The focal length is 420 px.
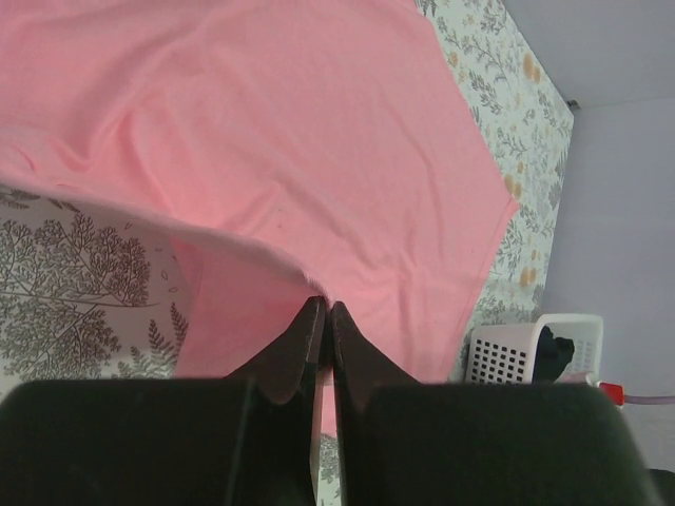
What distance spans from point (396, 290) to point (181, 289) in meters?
0.252

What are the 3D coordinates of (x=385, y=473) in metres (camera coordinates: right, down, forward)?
(0.004, 0.016, 0.030)

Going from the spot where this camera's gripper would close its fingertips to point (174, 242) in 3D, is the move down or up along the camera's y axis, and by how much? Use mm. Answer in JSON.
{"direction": "up", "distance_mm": 28}

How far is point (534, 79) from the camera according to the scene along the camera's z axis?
684 mm

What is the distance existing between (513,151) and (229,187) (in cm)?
51.4

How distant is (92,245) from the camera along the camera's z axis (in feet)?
0.826

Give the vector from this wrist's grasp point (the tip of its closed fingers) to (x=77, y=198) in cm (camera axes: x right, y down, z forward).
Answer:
(-14.6, -5.2, 9.0)

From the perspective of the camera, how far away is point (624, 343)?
734mm

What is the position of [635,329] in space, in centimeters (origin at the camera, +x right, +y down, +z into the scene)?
(54.5, 12.9, 72.8)

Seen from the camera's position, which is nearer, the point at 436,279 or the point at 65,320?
the point at 65,320

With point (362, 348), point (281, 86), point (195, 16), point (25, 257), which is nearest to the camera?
point (362, 348)

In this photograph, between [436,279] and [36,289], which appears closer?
[36,289]

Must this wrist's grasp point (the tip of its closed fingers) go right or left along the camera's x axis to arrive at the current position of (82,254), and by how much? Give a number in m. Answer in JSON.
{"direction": "left", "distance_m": 0.148}

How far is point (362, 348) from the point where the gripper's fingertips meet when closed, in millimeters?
54

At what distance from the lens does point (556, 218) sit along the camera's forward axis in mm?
824

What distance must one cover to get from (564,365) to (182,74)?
0.629 meters

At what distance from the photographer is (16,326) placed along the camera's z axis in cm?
22.9

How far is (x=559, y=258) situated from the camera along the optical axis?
0.833 meters

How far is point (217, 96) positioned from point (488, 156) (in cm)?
43.2

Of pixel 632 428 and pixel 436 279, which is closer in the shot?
pixel 436 279

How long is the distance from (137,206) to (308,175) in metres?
0.152

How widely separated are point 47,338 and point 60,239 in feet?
0.192

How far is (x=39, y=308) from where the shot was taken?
0.236 m

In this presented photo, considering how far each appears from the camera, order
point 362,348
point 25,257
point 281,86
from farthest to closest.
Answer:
1. point 281,86
2. point 25,257
3. point 362,348

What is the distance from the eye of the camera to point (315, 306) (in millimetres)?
132

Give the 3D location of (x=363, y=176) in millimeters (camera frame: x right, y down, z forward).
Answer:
(34, -80, 415)

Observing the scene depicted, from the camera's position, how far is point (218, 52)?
0.972 ft
